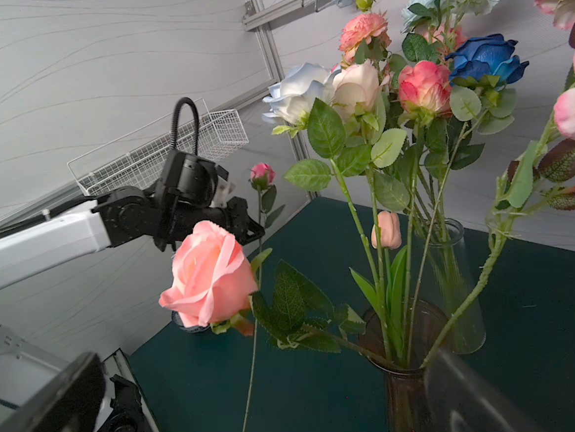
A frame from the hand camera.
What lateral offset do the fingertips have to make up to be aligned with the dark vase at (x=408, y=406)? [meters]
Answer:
0.165 meters right
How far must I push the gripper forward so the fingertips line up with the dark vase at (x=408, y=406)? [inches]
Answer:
6.5 inches
